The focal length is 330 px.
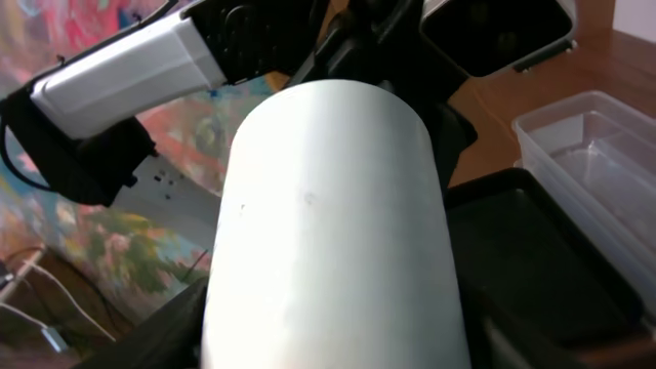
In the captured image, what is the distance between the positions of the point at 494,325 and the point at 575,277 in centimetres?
45.4

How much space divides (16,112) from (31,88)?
0.080 feet

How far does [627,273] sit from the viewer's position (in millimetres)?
361

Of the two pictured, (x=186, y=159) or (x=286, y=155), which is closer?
(x=286, y=155)

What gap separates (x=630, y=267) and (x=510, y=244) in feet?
0.47

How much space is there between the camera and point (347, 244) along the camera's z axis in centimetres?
7.0

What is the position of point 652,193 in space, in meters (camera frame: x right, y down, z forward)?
(0.444, 0.014, 0.447)

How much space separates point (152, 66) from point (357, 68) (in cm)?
19.3

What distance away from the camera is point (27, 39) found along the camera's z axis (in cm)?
79.2

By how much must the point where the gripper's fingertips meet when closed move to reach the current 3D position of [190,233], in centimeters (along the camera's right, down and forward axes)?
(-16.1, 2.5, 30.2)

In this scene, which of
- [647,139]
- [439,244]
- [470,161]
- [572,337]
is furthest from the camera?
[470,161]

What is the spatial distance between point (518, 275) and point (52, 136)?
0.56 metres

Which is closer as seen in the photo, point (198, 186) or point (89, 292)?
point (198, 186)

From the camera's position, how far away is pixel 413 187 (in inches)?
3.32

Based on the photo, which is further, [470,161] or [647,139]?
[470,161]

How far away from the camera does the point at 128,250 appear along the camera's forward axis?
1028 millimetres

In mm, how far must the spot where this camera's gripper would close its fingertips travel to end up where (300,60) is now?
178

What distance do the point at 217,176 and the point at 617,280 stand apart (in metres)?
0.94

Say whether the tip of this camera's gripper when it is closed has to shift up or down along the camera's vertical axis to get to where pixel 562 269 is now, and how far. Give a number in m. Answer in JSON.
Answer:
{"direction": "down", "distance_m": 0.077}

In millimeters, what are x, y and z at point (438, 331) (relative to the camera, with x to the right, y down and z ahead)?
(23, 30, 67)

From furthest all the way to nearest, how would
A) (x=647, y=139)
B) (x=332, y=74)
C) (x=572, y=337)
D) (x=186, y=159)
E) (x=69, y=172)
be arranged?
(x=186, y=159) > (x=647, y=139) > (x=572, y=337) > (x=69, y=172) > (x=332, y=74)

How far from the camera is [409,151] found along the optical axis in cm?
9.0

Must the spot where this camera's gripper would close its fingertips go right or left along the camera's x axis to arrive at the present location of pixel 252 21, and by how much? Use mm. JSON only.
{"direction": "left", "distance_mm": 47}

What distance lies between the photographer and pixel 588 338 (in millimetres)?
362

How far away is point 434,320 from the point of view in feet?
0.22

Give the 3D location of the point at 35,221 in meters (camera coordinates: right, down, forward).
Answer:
(-0.862, 0.116, 0.980)

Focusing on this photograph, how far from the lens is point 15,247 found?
102.3 centimetres
